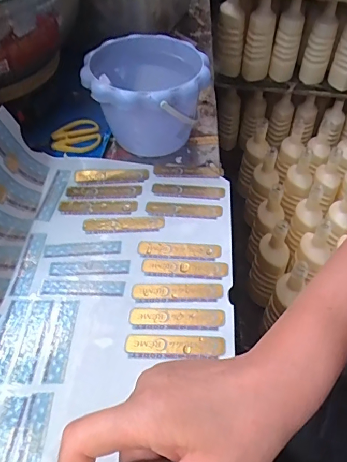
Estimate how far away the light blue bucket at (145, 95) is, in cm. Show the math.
Edge pixels: (80, 80), (210, 80)
Physical size ≈ 17.1 cm
Size in the image = 210 - 80 = 130 px
Focal length ≈ 410 px
Distance = focal length * physical size / size in the image = 410 * 17.1 / 130 = 53.9 cm
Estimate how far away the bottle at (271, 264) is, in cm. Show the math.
Edge pixels: (284, 220), (255, 303)
Physical size ≈ 19.9 cm
Size in the image = sqrt((284 - 255)^2 + (303 - 220)^2) = 88 px
Distance = focal length * physical size / size in the image = 410 * 19.9 / 88 = 92.7 cm
